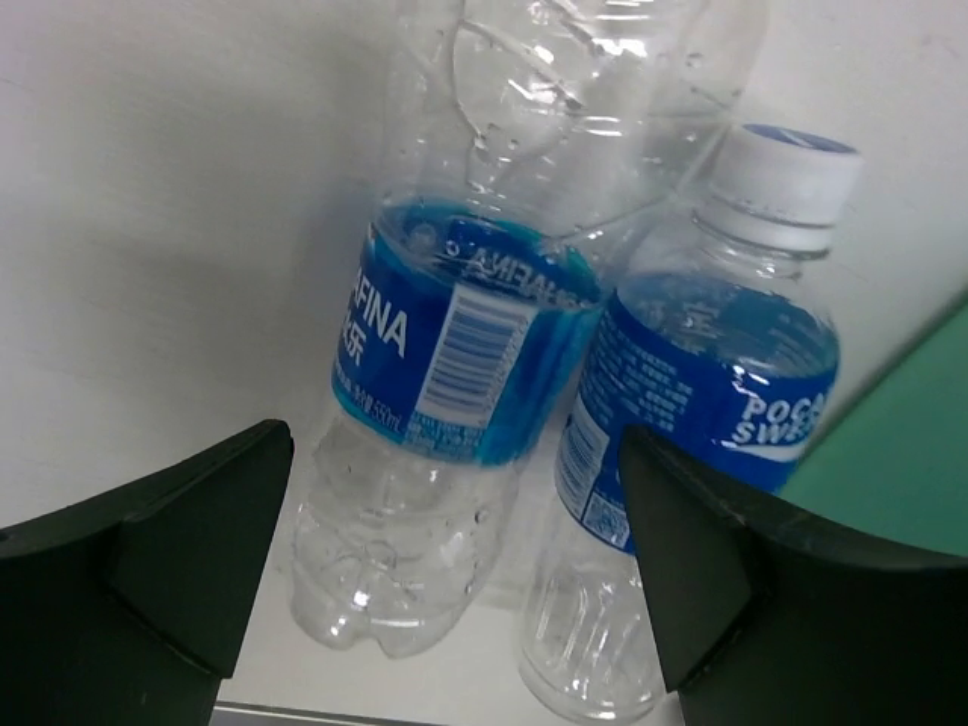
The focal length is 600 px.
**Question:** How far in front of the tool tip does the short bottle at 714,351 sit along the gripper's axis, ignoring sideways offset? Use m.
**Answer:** Roughly 0.009 metres.

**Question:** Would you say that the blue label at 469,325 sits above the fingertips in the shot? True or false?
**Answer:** True.

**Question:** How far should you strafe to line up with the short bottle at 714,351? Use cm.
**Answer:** From here, 6.2 centimetres right.

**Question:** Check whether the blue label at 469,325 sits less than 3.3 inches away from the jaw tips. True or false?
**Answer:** True

